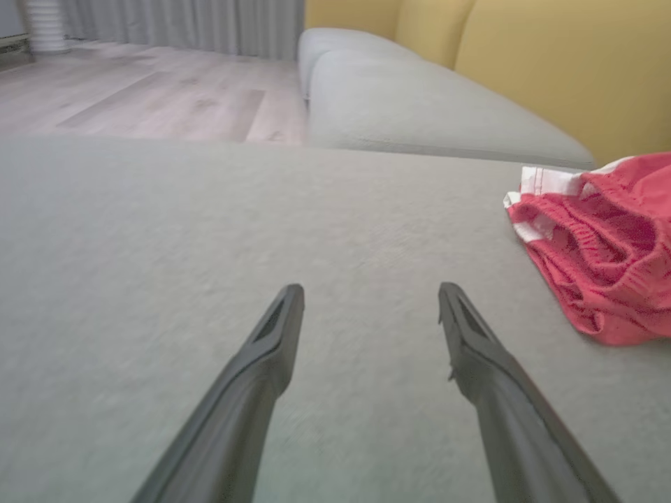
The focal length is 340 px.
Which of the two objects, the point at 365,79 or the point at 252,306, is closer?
the point at 252,306

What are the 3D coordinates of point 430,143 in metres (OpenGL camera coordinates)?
(0.165, 0.187, -0.586)

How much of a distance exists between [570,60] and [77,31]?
3.872 m

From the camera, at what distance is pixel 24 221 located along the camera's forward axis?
0.227 meters

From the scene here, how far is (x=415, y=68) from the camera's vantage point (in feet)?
3.593

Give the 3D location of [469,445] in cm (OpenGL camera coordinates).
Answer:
(5.4, -7.9, -13.0)

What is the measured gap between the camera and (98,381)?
14.4cm

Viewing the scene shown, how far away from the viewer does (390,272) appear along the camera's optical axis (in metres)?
0.204

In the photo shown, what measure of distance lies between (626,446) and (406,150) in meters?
0.518

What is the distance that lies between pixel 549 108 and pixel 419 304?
0.944 meters

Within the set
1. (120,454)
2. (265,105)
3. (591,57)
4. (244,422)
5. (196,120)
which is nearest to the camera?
(244,422)

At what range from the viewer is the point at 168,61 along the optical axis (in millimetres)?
2660

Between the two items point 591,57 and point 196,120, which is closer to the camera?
point 591,57

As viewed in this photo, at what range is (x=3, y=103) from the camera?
1583mm

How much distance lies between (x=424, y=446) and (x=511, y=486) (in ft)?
0.266

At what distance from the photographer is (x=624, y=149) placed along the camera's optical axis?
63.6 centimetres

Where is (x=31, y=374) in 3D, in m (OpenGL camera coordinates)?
(-0.125, -0.051, -0.144)

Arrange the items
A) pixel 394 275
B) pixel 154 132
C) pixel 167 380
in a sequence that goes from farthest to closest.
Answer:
pixel 154 132 → pixel 394 275 → pixel 167 380

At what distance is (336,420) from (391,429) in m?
0.023

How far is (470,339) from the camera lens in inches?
3.12

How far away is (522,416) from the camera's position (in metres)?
0.060

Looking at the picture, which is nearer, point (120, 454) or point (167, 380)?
point (120, 454)

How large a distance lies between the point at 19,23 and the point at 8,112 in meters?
1.129
